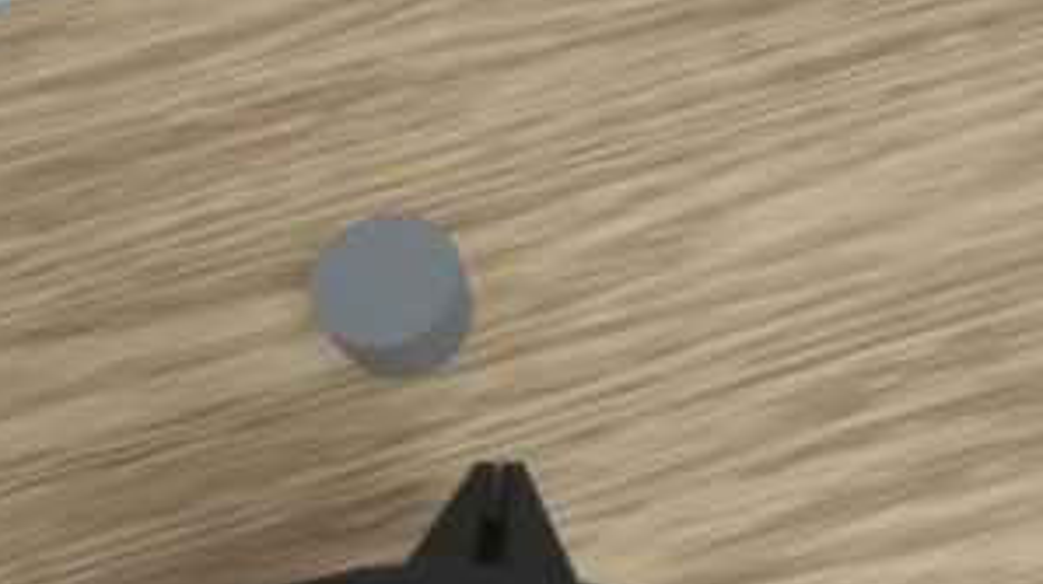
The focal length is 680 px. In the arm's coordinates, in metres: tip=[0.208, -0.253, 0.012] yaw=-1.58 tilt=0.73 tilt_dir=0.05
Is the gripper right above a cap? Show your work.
Cap: pixel (393, 295)
Where the gripper would land, going straight down: (525, 533)
Gap right in the picture ~ -0.040 m
Gap up in the picture ~ 0.073 m
Picture right, in the arm's axes = (cos(yaw), sin(yaw)) = (cos(-1.58), sin(-1.58)) = (-0.009, -1.000)
Picture up, in the arm's axes = (-sin(yaw), cos(yaw)) = (1.000, -0.009)
Move = gap right * picture right + gap up * picture up = -0.040 * (-0.009, -1.000) + 0.073 * (1.000, -0.009) = (0.073, 0.039) m
Goal = tip + move = (0.208, -0.253) + (0.073, 0.039) = (0.281, -0.214) m
Length of the move = sqrt(0.073**2 + 0.039**2) = 0.083 m
Lined up (within 0.02 m)? 0.083 >= 0.02, so no
